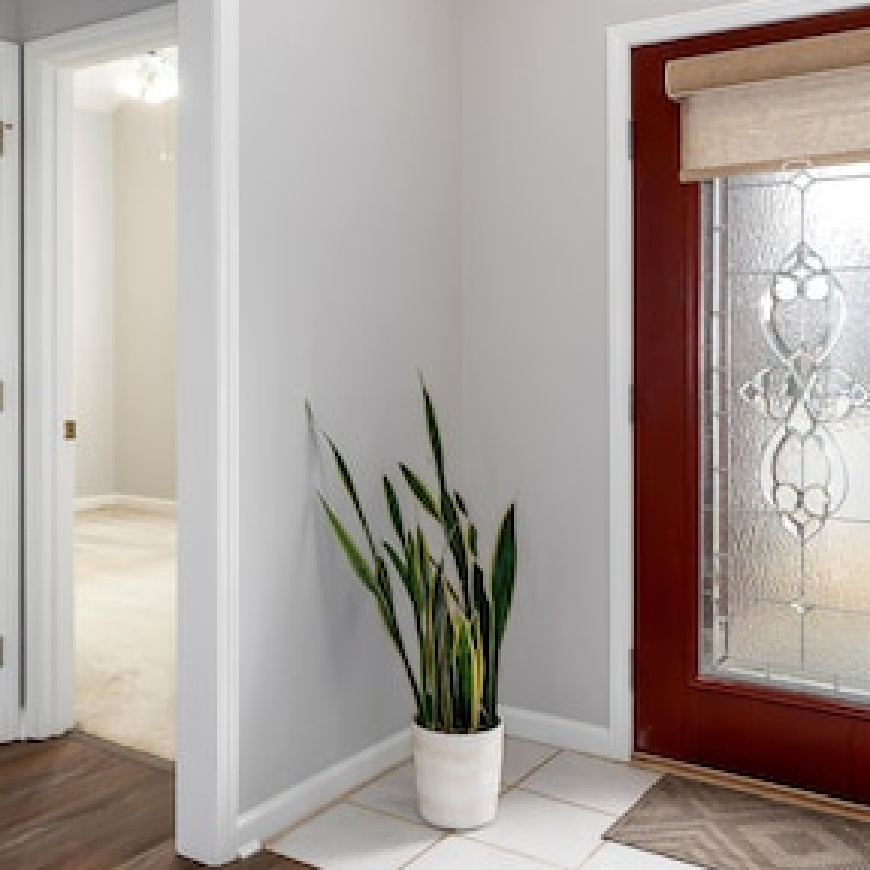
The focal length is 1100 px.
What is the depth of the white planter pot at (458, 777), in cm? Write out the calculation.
Opposite edges: (457, 733), (457, 831)
Actual size ~ 23.5 cm
Size in the image = 831 - 733 = 98 px
Depth = focal length * actual size / size in the image = 1100 * 23.5 / 98 = 263.8 cm
